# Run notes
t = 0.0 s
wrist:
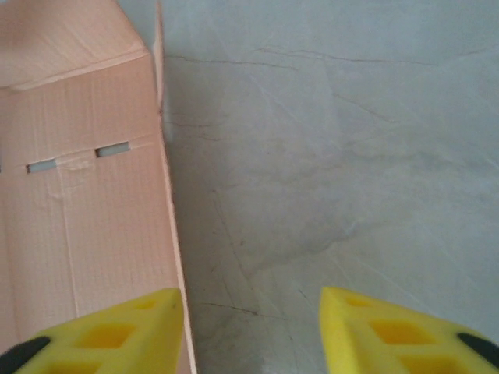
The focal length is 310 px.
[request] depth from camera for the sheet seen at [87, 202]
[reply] Around 15.8 centimetres.
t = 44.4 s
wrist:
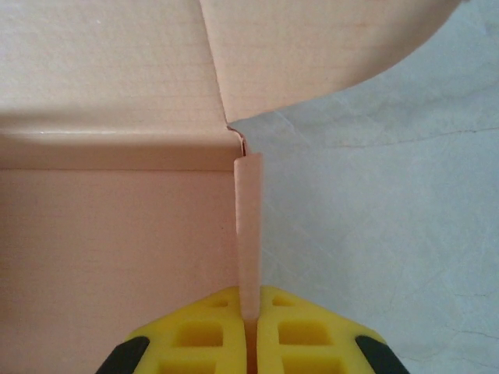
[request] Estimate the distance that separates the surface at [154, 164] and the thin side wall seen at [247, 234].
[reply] Around 5.5 centimetres.
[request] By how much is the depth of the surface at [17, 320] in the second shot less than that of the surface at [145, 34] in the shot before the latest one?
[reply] 3.6 centimetres.
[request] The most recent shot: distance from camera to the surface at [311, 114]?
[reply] Around 14.2 centimetres.
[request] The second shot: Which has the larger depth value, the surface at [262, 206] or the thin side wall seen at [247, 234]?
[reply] The surface at [262, 206].
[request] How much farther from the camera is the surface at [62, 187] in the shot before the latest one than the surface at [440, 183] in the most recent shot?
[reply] 2.7 centimetres.
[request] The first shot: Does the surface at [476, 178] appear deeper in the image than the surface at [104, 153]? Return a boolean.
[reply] False
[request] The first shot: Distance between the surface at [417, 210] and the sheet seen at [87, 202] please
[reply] Around 15.5 centimetres.
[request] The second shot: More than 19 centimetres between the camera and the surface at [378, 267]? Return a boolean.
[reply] False
